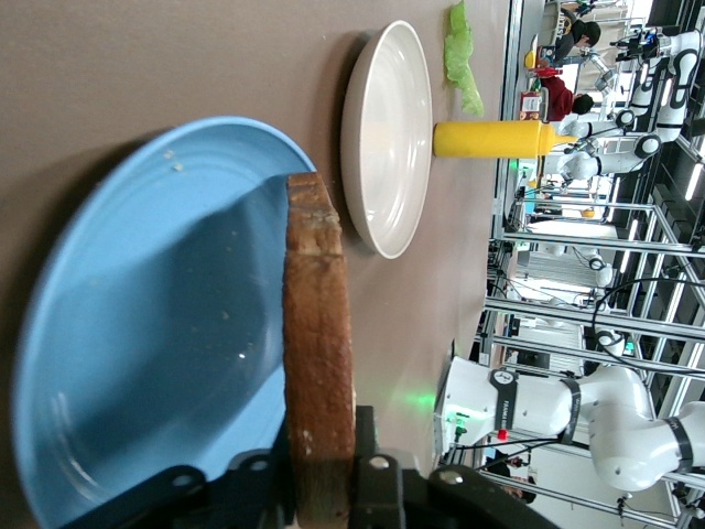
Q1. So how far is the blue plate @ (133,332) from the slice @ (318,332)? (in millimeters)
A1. Estimated: 89 mm.

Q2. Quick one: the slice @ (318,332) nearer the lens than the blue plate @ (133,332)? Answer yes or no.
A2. yes

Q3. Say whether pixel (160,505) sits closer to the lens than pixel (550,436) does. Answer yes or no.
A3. yes

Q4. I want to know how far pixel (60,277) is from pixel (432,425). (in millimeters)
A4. It's about 815 mm.

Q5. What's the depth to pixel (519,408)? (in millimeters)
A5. It's 840 mm away.

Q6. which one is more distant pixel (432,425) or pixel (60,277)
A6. It would be pixel (432,425).

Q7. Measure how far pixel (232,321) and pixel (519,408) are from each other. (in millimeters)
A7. Looks like 771 mm.

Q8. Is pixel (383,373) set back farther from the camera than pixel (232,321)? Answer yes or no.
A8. yes

